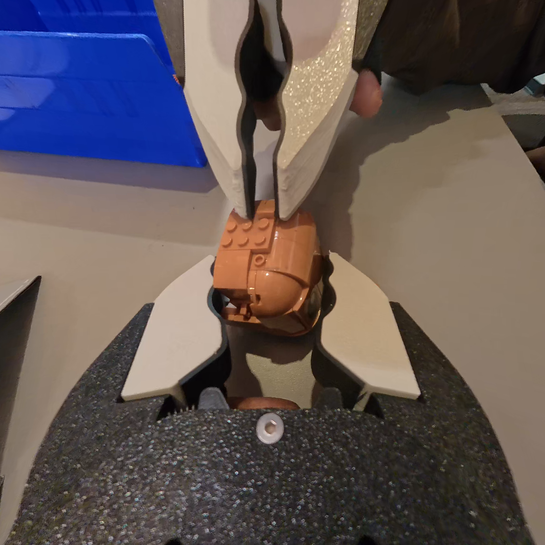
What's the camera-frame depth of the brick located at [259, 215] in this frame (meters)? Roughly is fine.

Approx. 0.10 m.

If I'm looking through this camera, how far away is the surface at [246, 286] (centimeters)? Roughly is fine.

Approx. 9 cm.

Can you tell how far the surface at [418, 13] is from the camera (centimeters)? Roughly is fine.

Approx. 17 cm.

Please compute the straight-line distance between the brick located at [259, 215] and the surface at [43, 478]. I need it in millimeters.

Approx. 96 mm.

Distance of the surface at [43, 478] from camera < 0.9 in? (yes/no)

No.

